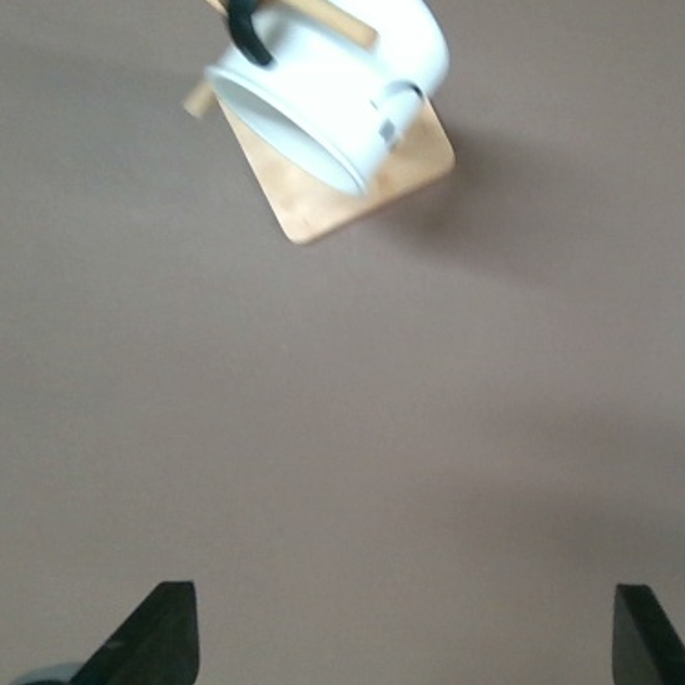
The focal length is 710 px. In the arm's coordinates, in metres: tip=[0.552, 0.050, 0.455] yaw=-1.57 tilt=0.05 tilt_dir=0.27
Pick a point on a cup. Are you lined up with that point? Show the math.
Cup: pixel (332, 102)
Where the gripper would land: (447, 407)
Offset right in the picture ≈ -0.042 m
Offset up in the picture ≈ 0.173 m
Picture right, in the arm's axes = (cos(yaw), sin(yaw)) = (cos(-1.57), sin(-1.57)) = (0.001, -1.000)
Picture up, in the arm's axes = (-sin(yaw), cos(yaw)) = (1.000, 0.001)
Move = offset right · picture right + offset up · picture up = -0.042 · (0.001, -1.000) + 0.173 · (1.000, 0.001) = (0.173, 0.042) m
New position = tip + move = (0.552, 0.050) + (0.173, 0.042) = (0.725, 0.092) m
Length of the move = √(0.173² + 0.042²) = 0.178 m
Lined up (within 0.02 m)? 0.178 ≥ 0.02, so no
